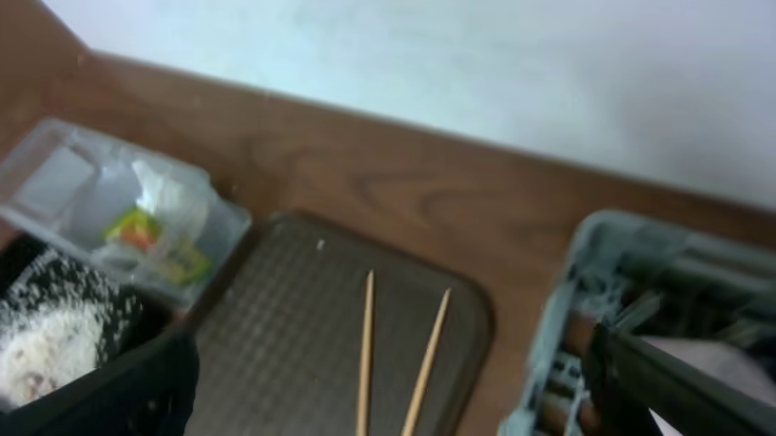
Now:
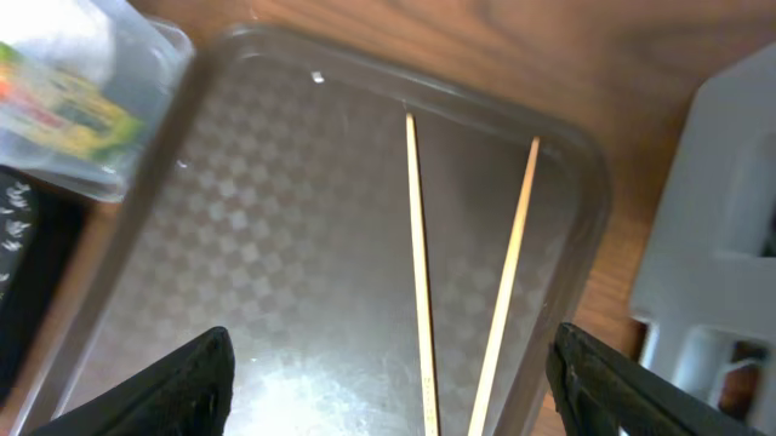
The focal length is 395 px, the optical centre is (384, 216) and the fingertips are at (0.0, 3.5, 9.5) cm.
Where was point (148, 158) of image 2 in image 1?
[210, 286]
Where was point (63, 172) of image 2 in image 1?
[163, 291]
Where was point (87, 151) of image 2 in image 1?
[179, 280]
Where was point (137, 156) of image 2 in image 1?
[205, 285]
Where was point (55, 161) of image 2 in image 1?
[161, 284]
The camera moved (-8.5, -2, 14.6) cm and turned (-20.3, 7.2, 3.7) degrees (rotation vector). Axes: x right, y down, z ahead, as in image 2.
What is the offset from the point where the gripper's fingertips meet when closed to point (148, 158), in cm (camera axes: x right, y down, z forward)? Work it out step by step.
In image 1: (210, 286)
Lens distortion: small
Corrected for the turn = (210, 286) rotated by (20.3, -7.2, -3.7) degrees = (148, 158)
Parallax in x = 148 - 148 = 0 px, too small to triangulate
Depth: about 28.3 cm
Right of the camera: about -17.1 cm
Down from the camera: about -4.2 cm
Offset = (right, down, depth) - fingertips = (-17.1, -4.2, 28.3) - (0.0, 3.5, 9.5) = (-17.1, -7.7, 18.8) cm
Between the fingers? no
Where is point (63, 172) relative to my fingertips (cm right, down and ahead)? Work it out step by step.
In image 1: (163, 291)
Lens distortion: small, but there's too little parallax to triangulate reliably
Depth: about 24.6 cm
Right of the camera: about -20.2 cm
Down from the camera: about -2.8 cm
Offset = (right, down, depth) - fingertips = (-20.2, -2.8, 24.6) - (0.0, 3.5, 9.5) = (-20.2, -6.3, 15.1) cm
Between the fingers? no
